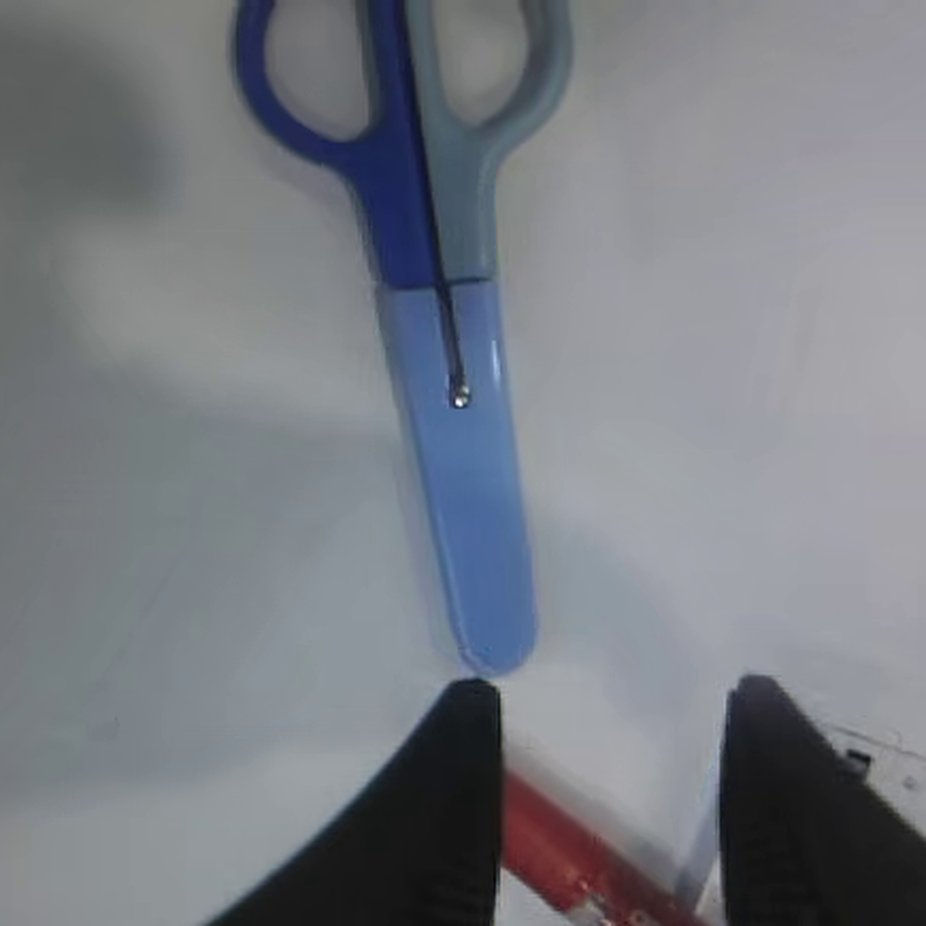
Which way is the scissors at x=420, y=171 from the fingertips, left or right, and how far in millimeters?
left 31mm
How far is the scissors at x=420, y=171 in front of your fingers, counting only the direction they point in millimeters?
approx. 74mm
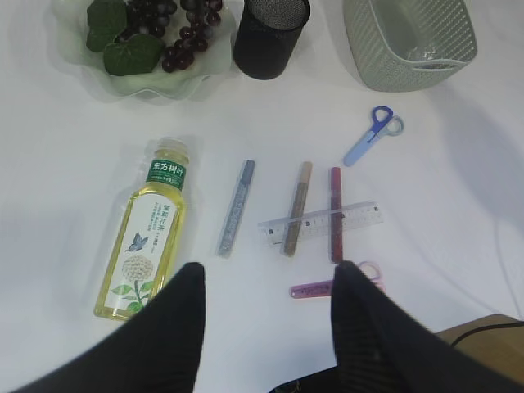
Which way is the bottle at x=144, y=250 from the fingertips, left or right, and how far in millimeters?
left 121mm
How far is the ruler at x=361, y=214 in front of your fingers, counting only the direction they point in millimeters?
approx. 381mm
